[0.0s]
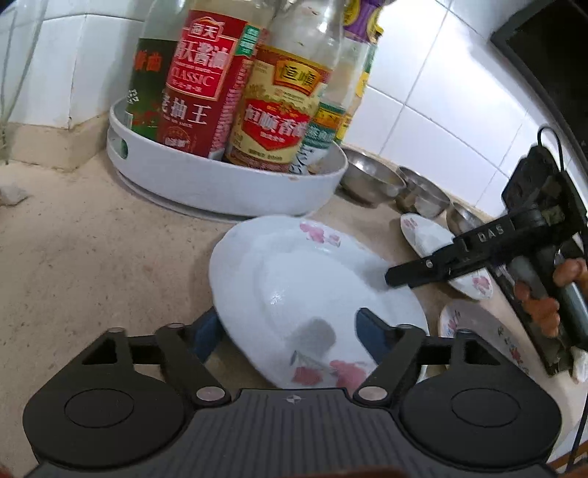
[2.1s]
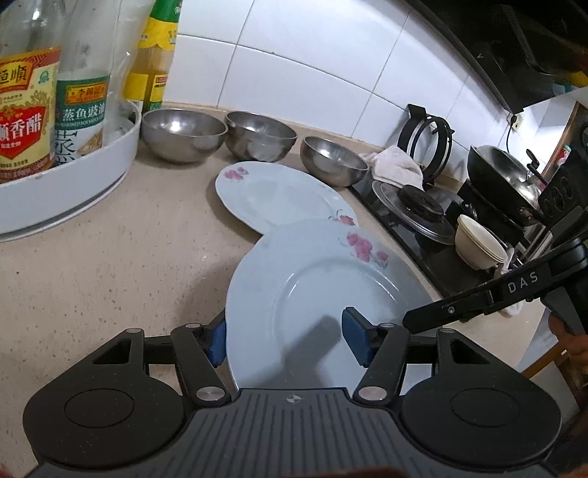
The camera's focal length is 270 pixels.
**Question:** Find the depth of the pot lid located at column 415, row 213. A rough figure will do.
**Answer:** 457 mm

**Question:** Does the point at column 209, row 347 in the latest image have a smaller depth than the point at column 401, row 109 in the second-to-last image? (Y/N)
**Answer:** Y

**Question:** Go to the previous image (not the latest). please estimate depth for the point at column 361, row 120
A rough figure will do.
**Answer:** 478 mm

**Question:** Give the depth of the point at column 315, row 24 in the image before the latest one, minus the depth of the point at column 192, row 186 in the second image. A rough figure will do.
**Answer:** -143 mm

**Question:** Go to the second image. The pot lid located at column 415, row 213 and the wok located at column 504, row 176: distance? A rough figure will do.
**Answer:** 376 mm

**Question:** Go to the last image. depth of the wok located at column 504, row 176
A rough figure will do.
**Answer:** 553 mm

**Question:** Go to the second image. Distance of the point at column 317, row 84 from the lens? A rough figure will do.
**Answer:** 485 mm

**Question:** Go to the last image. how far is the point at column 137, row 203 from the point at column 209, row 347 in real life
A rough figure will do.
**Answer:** 207 mm

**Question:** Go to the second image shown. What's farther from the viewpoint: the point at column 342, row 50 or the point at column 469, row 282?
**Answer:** The point at column 342, row 50

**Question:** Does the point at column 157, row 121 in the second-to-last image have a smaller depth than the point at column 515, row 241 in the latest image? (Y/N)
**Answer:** Y

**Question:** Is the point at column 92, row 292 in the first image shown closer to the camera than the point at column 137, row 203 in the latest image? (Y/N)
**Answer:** Y

